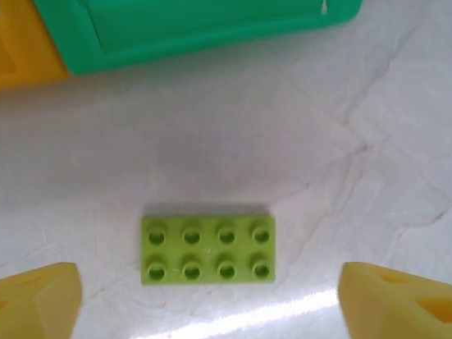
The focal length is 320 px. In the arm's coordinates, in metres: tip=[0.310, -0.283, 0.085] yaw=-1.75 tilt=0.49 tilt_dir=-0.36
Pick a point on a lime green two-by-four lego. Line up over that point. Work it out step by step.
Lime green two-by-four lego: pixel (208, 249)
Going straight down, the gripper lands at: (196, 236)
Offset right in the picture ≈ 0.005 m
Offset up in the picture ≈ -0.007 m
Picture right, in the arm's axes = (cos(yaw), sin(yaw)) = (cos(-1.75), sin(-1.75)) = (-0.178, -0.984)
Picture up, in the arm's axes = (-sin(yaw), cos(yaw)) = (0.984, -0.178)
Move = offset right × picture right + offset up × picture up = 0.005 × (-0.178, -0.984) + (-0.007) × (0.984, -0.178) = (-0.008, -0.004) m
New position = tip + move = (0.310, -0.283) + (-0.008, -0.004) = (0.302, -0.287) m
Length of the move = √((-0.008)² + (-0.004)²) = 0.009 m
Lined up before the move (within 0.02 m)? 0.009 < 0.02, so yes
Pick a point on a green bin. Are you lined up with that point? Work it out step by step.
Green bin: pixel (195, 11)
Going straight down, the gripper lands at: (196, 236)
Offset right in the picture ≈ -0.002 m
Offset up in the picture ≈ 0.089 m
Picture right, in the arm's axes = (cos(yaw), sin(yaw)) = (cos(-1.75), sin(-1.75)) = (-0.178, -0.984)
Picture up, in the arm's axes = (-sin(yaw), cos(yaw)) = (0.984, -0.178)
Move = offset right × picture right + offset up × picture up = -0.002 × (-0.178, -0.984) + 0.089 × (0.984, -0.178) = (0.088, -0.014) m
New position = tip + move = (0.310, -0.283) + (0.088, -0.014) = (0.398, -0.297) m
Length of the move = √(0.088² + (-0.014)²) = 0.089 m
Lined up (within 0.02 m)? 0.089 ≥ 0.02, so no
